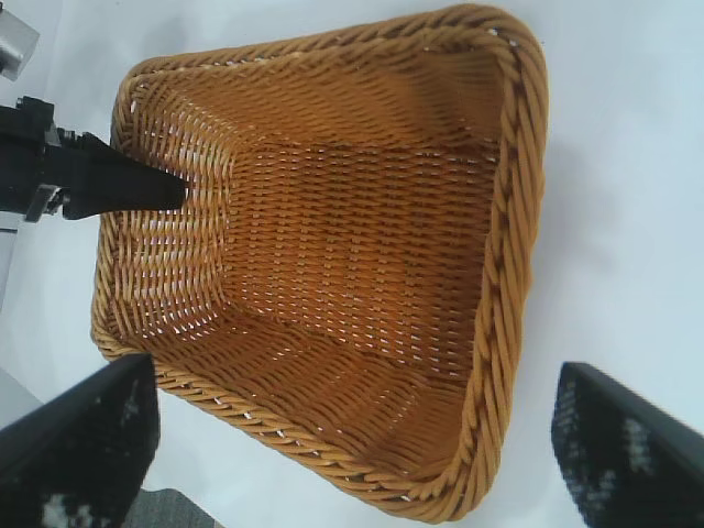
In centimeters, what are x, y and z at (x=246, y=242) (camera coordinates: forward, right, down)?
(44.2, -8.5, -0.7)

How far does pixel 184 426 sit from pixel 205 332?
0.118 m

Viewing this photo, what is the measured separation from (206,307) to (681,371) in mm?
313

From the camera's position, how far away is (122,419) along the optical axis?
0.104 meters

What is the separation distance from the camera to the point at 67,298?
591 mm

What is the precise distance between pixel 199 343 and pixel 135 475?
286 millimetres

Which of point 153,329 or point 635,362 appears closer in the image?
point 635,362

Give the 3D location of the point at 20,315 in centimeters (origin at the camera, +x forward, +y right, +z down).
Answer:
(64.0, -37.7, 7.1)

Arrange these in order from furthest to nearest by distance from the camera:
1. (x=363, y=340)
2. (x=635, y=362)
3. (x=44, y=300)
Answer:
(x=44, y=300), (x=363, y=340), (x=635, y=362)

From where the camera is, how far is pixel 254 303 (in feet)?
1.411

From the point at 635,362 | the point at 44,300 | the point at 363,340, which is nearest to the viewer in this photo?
the point at 635,362

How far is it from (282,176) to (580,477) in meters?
0.350

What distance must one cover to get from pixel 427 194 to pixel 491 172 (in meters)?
0.042

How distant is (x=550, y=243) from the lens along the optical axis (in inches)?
12.58

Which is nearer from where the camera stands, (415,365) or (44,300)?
(415,365)

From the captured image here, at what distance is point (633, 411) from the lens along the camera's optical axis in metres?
0.096

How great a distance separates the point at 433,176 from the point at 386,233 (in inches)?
1.94

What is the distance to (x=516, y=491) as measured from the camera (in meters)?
0.314

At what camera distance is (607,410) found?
10.0 cm

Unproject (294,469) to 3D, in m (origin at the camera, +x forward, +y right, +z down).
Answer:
(0.405, -0.044, 0.156)

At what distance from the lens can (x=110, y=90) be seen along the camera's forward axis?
0.593 m

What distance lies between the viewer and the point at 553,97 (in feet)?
1.081
